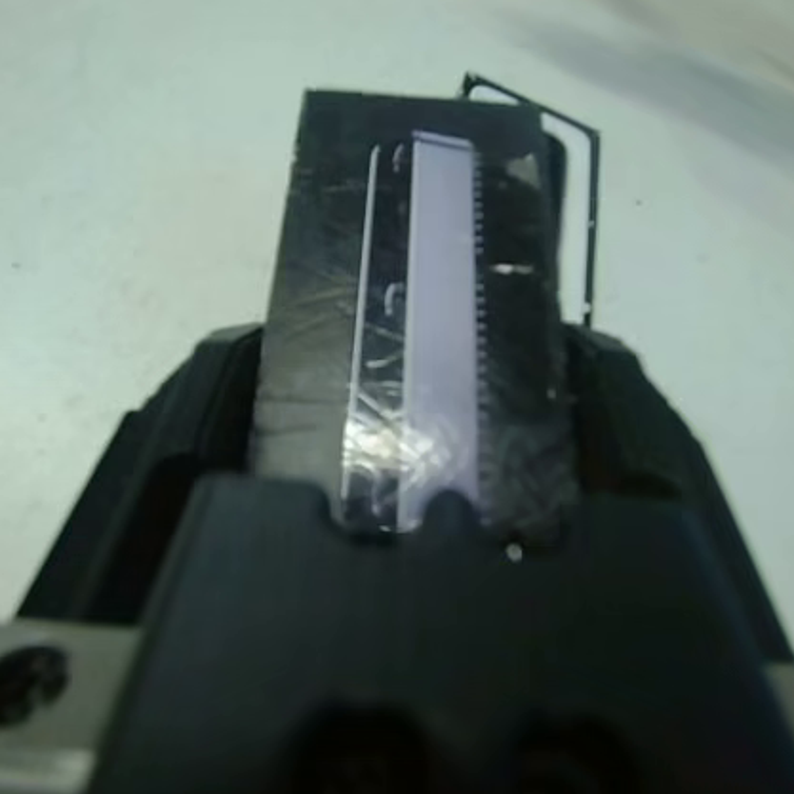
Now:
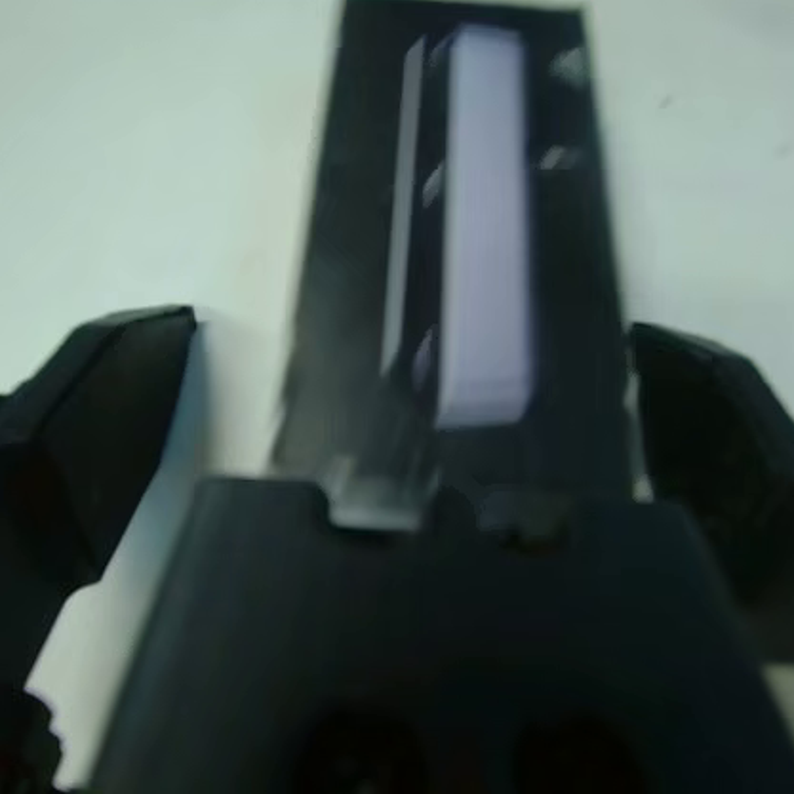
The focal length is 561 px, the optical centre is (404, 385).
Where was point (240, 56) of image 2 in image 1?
[353, 77]
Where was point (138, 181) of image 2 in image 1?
[269, 137]
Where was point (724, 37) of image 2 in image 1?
[667, 181]
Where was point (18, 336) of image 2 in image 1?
[169, 214]
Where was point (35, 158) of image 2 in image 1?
[193, 93]
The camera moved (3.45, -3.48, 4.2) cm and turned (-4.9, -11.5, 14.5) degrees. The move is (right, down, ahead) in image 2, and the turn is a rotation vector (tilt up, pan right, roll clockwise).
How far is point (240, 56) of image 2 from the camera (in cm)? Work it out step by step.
Same point in image 1: (353, 77)
Lens distortion: small
Corrected for the turn = (353, 77) rotated by (4.9, 11.5, -14.5) degrees = (380, 26)
Parallax in x = 380 - 240 = 140 px
Pixels from centre = 380 - 404 = -24 px
Depth = (focal length · move right - pixels from centre · move ahead) / parallax = (561 · 3.45 - (-24) · 4.2) / 140 = (1935.45 - (-100.8)) / 140 = 2036.25 / 140 = 14.5 cm
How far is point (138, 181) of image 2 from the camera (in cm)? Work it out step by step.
Same point in image 1: (269, 137)
Lens distortion: small
Corrected for the turn = (269, 137) rotated by (4.9, 11.5, -14.5) degrees = (317, 117)
Parallax in x = 317 - 138 = 179 px
Pixels from centre = 317 - 404 = -87 px
Depth = (focal length · move right - pixels from centre · move ahead) / parallax = (561 · 3.45 - (-87) · 4.2) / 179 = (1935.45 - (-365.4)) / 179 = 2300.85 / 179 = 12.9 cm
